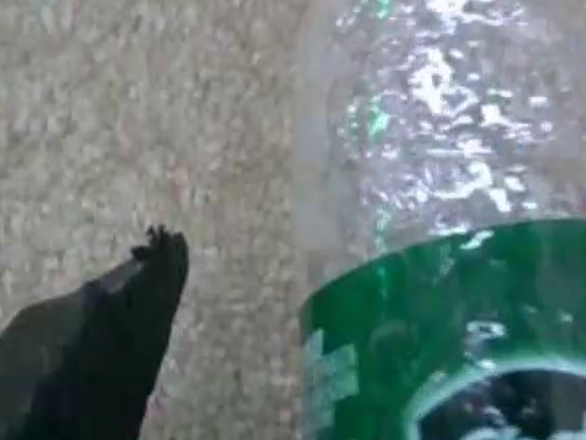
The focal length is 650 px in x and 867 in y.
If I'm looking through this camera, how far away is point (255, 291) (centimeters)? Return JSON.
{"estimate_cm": 15.1}
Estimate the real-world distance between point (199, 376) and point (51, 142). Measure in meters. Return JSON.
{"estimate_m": 0.055}
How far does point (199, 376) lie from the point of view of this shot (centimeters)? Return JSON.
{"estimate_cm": 14.9}
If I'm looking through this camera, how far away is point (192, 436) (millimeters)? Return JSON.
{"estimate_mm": 147}
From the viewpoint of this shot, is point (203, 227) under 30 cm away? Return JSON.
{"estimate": true}
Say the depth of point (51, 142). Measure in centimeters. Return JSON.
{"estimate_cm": 16.3}
